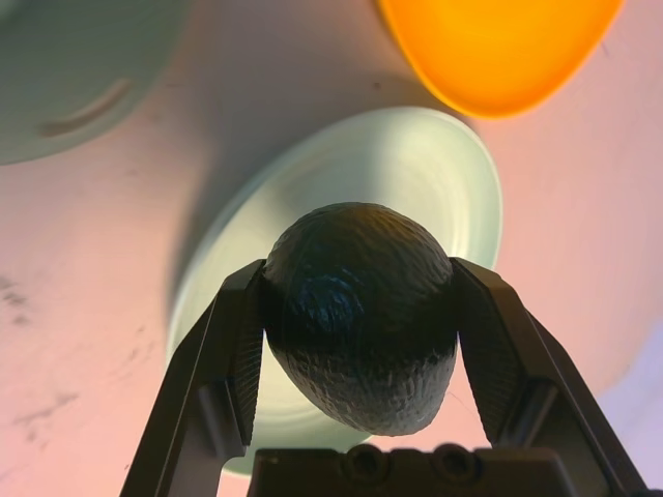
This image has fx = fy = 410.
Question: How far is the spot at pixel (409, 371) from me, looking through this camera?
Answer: The depth is 9.9 cm.

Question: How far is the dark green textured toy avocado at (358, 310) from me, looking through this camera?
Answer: The depth is 9.4 cm.

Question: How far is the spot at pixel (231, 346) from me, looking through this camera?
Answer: The depth is 8.6 cm.

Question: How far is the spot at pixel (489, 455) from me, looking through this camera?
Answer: The depth is 6.1 cm.

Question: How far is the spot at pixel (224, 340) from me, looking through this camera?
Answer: The depth is 8.7 cm.

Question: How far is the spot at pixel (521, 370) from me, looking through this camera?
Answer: The depth is 7.9 cm.

